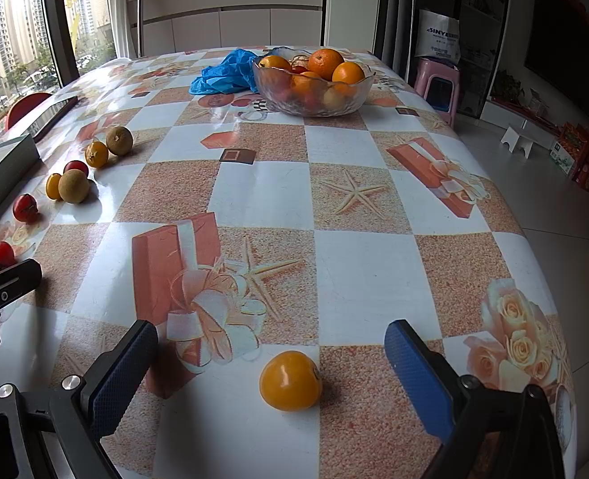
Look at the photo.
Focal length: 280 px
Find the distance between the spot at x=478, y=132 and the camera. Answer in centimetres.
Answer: About 169.1 cm.
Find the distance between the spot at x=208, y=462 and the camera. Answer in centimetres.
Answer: About 7.5 cm.
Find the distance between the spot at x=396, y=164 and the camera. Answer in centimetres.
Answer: About 20.8 cm.
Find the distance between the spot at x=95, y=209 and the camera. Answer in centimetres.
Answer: About 15.7 cm.
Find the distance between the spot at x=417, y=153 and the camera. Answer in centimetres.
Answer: About 22.0 cm.
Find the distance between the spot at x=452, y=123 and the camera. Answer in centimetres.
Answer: About 147.7 cm.
